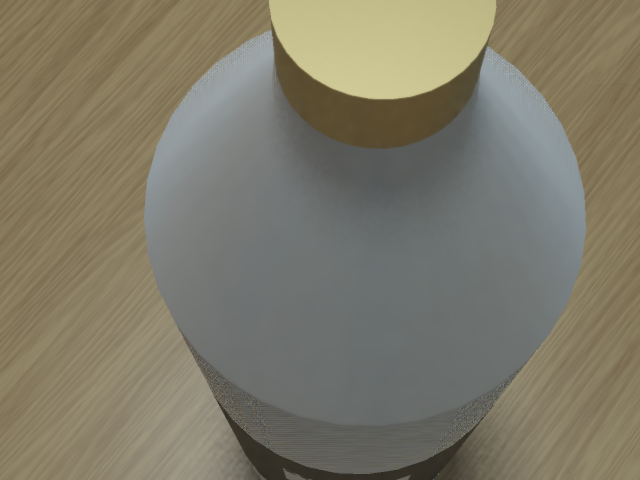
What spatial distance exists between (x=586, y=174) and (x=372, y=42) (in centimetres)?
34.5

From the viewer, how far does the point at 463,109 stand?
0.517 feet

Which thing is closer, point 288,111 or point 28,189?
point 288,111

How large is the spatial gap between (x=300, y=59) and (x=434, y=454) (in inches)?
6.28

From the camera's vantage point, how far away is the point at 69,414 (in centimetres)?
44.0

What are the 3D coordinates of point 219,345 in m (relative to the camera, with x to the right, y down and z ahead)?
(-0.019, 0.020, 0.205)

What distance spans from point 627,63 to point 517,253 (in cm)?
32.4

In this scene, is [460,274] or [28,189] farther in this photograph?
[28,189]

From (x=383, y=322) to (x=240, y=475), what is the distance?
0.261 meters

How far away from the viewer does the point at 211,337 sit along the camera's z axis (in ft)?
0.672

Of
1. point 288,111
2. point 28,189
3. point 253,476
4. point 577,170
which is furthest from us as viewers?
point 28,189

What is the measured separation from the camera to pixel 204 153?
0.193 metres

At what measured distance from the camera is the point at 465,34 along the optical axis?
0.143m

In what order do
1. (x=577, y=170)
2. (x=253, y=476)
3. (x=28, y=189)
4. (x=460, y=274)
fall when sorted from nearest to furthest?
(x=460, y=274)
(x=577, y=170)
(x=253, y=476)
(x=28, y=189)

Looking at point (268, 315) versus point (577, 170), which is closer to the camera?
point (268, 315)

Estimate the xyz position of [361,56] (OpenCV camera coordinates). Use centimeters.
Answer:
(0.5, -2.4, 14.2)

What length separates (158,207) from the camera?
0.212 meters

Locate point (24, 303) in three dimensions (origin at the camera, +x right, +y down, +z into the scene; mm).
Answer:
(-122, 26, 455)

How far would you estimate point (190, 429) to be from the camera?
17.23 inches

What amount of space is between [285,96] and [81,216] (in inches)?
12.74

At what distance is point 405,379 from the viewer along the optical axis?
0.647ft

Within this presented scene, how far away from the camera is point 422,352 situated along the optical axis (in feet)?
0.633

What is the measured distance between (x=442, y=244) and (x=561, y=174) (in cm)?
4.1
